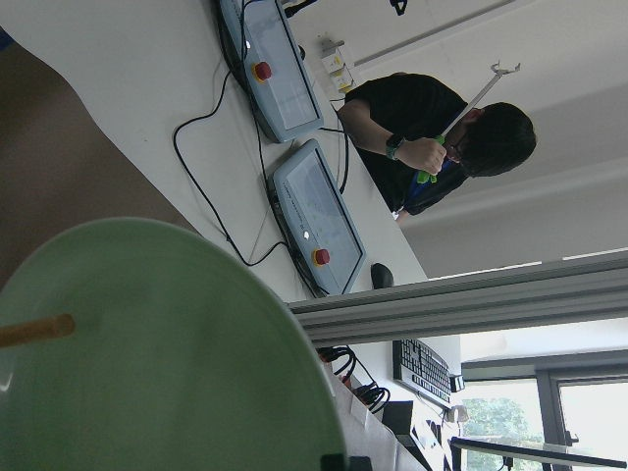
**how far is the spot at x=30, y=394 from the plate @ x=166, y=363 in real life**
roughly 2 in

**how far is the spot at x=129, y=111 from the spot at x=209, y=384 in real life**
roughly 19 in

**how far is the spot at x=372, y=221 from the spot at x=247, y=45 in real life**
roughly 21 in

